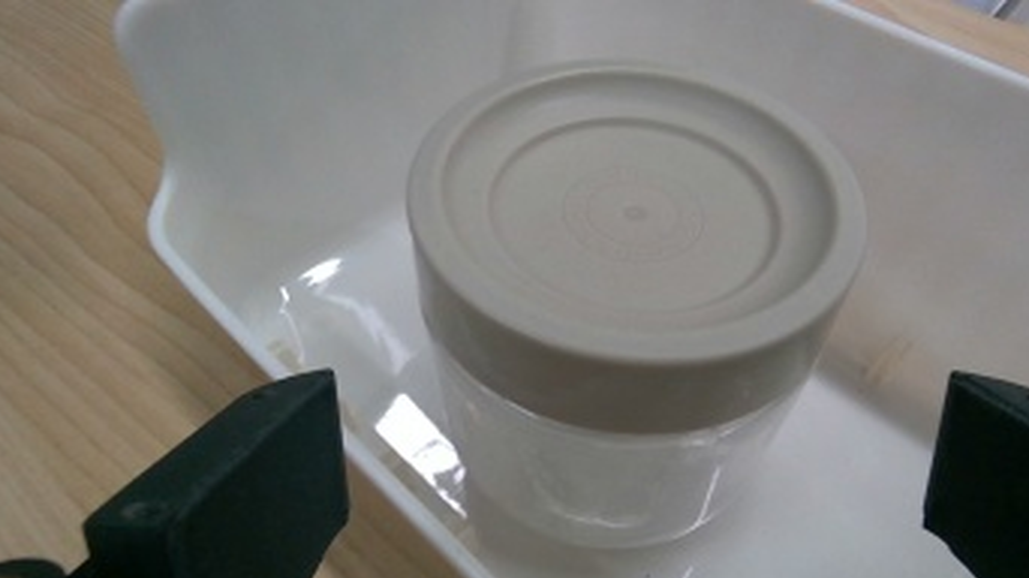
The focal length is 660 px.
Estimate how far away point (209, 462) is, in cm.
6.7
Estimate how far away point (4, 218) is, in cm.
23.2
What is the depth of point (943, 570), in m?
0.16
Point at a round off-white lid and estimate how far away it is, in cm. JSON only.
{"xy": [636, 215], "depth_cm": 11.7}
